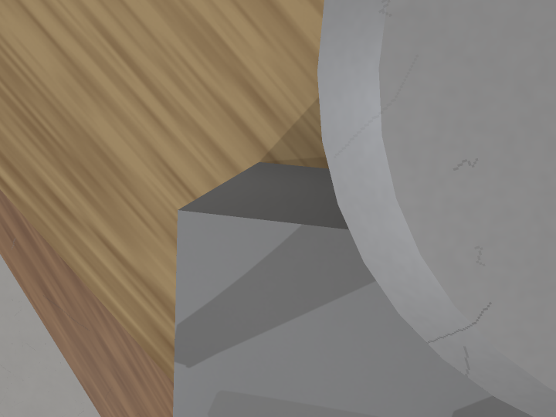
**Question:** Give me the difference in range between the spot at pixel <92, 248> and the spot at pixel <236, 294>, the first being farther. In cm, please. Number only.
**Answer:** 8.8

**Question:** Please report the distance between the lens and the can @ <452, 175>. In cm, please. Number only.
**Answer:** 3.0

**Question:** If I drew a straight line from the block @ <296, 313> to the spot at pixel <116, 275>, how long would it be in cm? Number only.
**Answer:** 11.1

